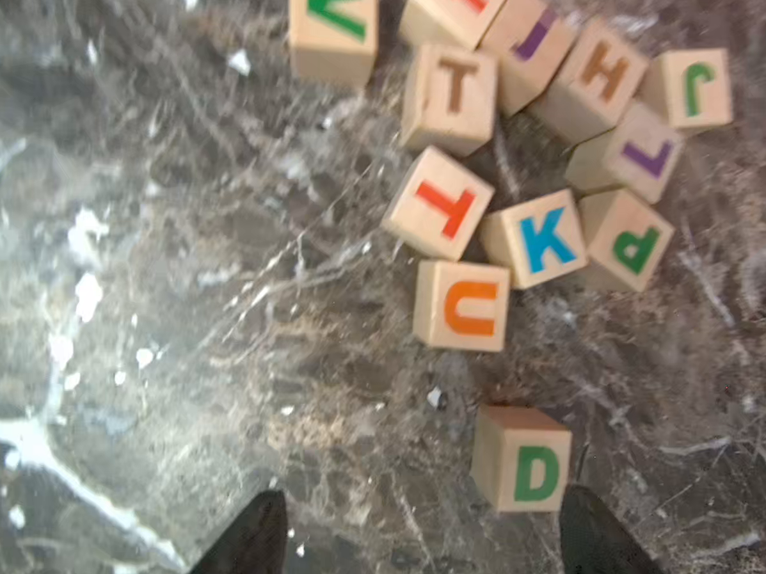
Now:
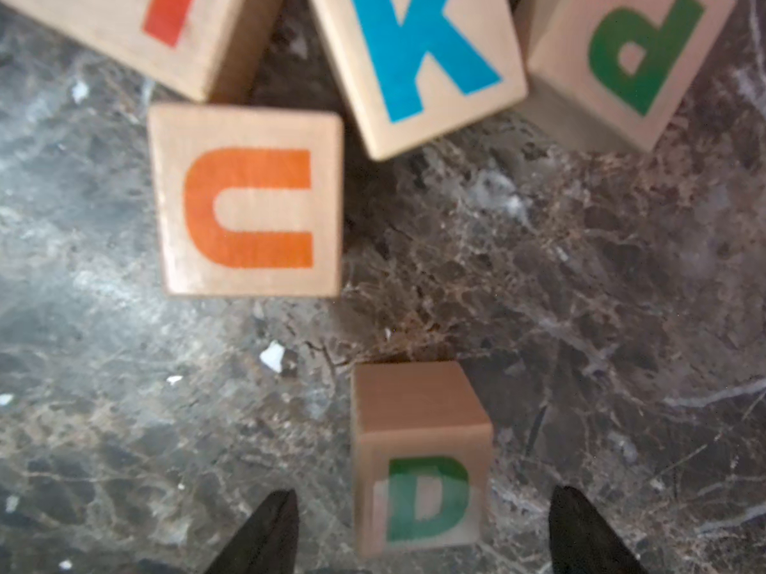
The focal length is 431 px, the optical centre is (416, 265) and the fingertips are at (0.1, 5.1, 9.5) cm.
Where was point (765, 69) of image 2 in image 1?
[695, 252]
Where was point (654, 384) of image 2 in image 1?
[653, 436]
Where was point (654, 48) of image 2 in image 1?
[641, 247]
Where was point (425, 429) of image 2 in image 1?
[537, 430]
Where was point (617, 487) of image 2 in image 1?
[635, 512]
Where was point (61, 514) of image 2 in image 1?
[297, 494]
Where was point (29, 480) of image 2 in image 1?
[287, 467]
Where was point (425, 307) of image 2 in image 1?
[519, 373]
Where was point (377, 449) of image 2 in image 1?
[513, 439]
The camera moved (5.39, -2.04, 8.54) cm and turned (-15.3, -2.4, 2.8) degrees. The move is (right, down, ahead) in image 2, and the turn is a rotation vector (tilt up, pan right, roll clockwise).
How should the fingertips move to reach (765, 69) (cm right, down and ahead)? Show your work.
In image 1: (695, 252)
Lens distortion: small, but non-square pixels can throw off triangulation
Depth by eye ≈ 11.4 cm
Right of the camera ≈ 9.3 cm
Down from the camera ≈ -4.9 cm
From the fingertips = (right, down, depth) - fingertips = (9.3, -4.9, 11.4) - (0.1, 5.1, 9.5) = (9.2, -10.0, 1.9) cm
Between the fingers? no
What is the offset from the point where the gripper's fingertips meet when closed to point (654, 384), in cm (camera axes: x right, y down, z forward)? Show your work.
In image 1: (653, 436)
Lens distortion: small, but non-square pixels can throw off triangulation
Depth by eye ≈ 13.5 cm
Right of the camera ≈ 7.5 cm
Down from the camera ≈ 3.5 cm
From the fingertips = (right, down, depth) - fingertips = (7.5, 3.5, 13.5) - (0.1, 5.1, 9.5) = (7.4, -1.6, 4.0) cm
Between the fingers? no
